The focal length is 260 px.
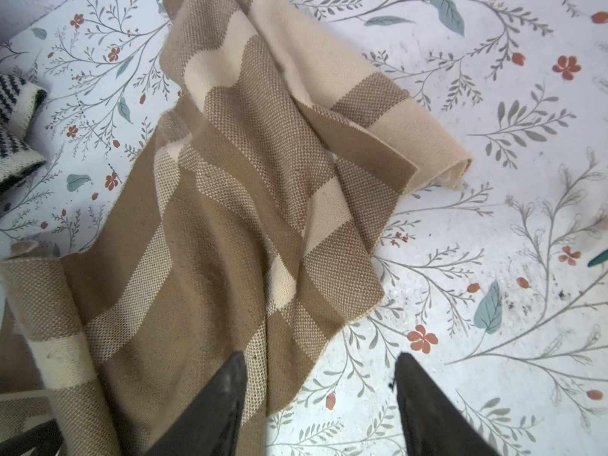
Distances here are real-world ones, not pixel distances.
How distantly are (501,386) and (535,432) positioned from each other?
3.0 centimetres

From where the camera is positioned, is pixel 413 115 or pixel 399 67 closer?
pixel 413 115

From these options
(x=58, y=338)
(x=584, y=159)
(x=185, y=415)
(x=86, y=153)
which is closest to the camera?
(x=185, y=415)

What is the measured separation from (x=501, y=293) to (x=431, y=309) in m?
0.047

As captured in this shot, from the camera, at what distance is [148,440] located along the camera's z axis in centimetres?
22.1

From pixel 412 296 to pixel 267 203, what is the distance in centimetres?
12.3

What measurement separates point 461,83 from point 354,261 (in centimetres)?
15.2

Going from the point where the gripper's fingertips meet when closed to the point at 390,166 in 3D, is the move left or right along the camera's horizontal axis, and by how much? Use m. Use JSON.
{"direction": "right", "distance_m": 0.051}

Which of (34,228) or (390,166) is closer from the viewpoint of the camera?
(390,166)

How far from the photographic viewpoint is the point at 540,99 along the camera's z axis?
17.0 centimetres

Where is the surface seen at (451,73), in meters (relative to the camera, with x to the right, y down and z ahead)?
(0.115, -0.113, 0.189)

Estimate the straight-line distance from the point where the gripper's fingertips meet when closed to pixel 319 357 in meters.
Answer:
0.109

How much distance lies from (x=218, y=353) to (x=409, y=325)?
0.475ft

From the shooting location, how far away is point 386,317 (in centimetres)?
18.7

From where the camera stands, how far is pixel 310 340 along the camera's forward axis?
19.6 cm

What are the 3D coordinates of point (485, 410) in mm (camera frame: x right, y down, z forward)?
(121, 113, 163)

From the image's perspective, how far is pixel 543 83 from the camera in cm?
17.0

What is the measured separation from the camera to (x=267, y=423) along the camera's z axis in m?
0.205

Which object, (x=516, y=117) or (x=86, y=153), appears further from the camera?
(x=86, y=153)

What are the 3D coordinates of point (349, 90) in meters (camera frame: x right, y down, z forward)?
(0.036, -0.100, 0.195)

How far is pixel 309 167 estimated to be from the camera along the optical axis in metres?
0.181

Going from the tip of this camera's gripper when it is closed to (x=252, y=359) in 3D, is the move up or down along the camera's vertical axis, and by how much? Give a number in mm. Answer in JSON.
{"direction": "down", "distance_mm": 42}

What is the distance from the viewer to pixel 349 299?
0.174 metres

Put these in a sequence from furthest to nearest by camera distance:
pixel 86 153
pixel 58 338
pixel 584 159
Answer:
pixel 86 153
pixel 58 338
pixel 584 159

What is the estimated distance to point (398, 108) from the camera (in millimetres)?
183

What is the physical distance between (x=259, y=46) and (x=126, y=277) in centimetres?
22.1

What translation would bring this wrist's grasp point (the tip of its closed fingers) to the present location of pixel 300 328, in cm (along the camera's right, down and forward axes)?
(-1.0, 2.3, 10.5)
